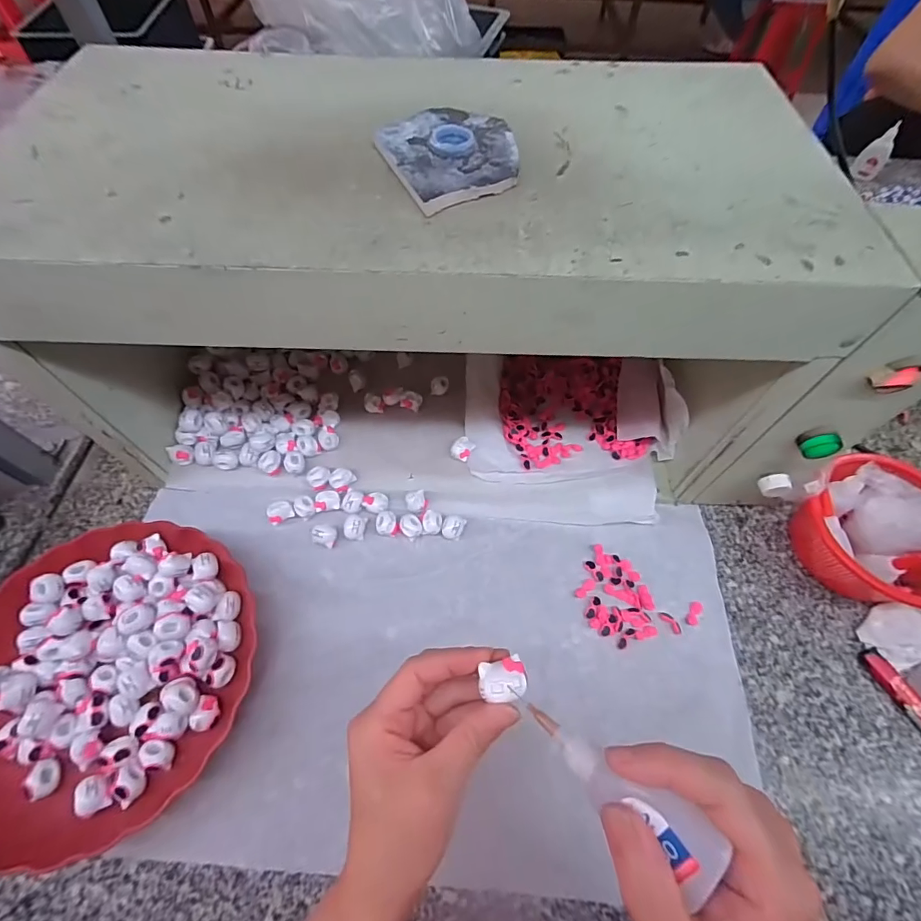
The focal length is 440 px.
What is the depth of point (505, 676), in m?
0.236
